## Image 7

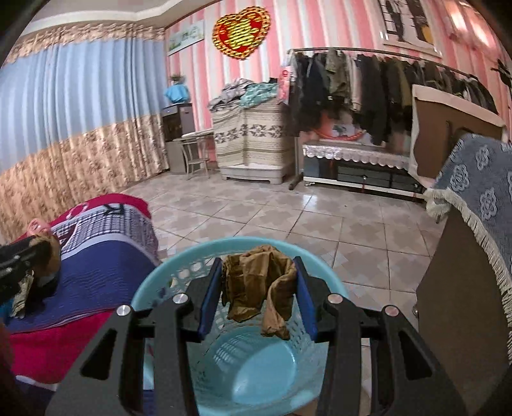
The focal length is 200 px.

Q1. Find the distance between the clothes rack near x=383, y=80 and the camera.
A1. approximately 1.06 m

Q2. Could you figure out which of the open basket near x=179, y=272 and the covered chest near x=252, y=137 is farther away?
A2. the covered chest

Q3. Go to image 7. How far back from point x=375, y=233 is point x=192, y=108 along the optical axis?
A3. approximately 1.41 m

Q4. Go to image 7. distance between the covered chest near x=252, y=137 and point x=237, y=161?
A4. approximately 0.32 m

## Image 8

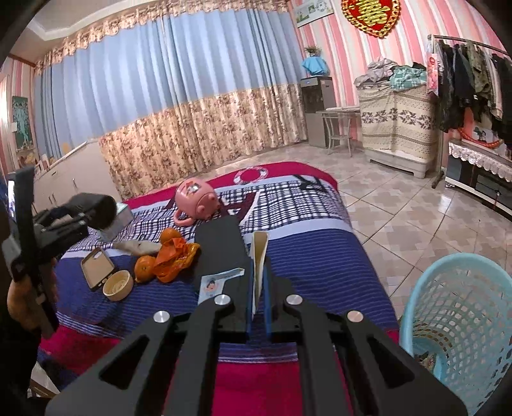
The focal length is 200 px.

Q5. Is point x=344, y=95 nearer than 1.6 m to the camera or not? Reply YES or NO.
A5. NO

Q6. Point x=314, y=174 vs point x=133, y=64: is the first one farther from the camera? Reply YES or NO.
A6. NO

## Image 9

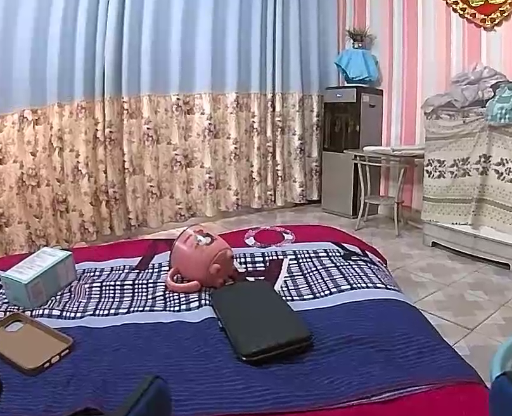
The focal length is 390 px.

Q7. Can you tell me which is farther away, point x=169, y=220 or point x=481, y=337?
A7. point x=169, y=220

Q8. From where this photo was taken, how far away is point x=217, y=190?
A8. approximately 2.95 m

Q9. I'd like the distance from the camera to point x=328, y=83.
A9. approximately 3.20 m

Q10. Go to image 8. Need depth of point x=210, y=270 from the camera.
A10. approximately 0.25 m

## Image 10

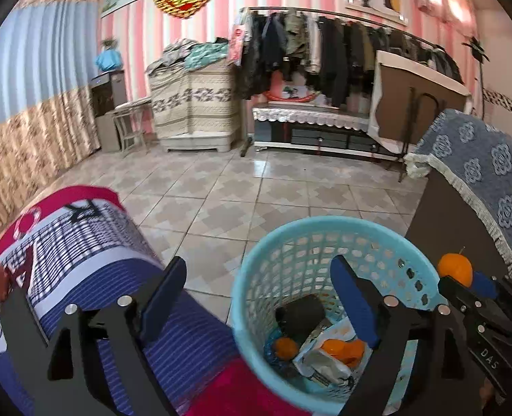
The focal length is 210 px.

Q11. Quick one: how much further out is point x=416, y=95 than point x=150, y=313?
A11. approximately 1.03 m

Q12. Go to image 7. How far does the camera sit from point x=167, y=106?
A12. approximately 2.51 m

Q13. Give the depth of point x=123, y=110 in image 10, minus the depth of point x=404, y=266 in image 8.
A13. 1.13 m

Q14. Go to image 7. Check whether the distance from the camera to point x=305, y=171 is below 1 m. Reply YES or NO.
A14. NO

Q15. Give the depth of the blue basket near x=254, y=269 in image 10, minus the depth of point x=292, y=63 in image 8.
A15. -2.09 m

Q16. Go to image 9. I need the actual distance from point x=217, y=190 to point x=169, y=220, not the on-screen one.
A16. approximately 0.42 m

